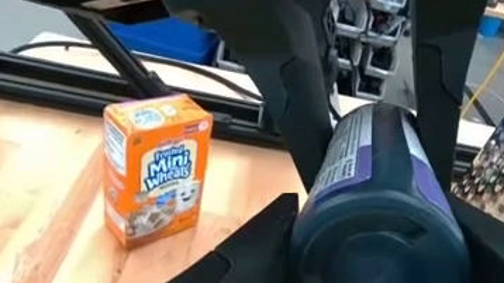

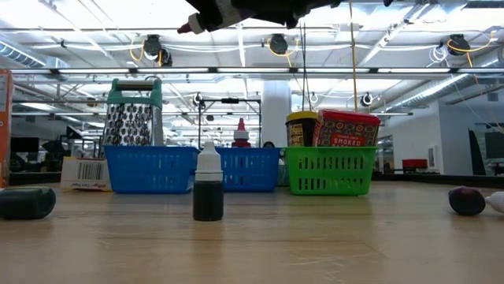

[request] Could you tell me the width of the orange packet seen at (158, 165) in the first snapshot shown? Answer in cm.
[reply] Somewhere near 8.2 cm.
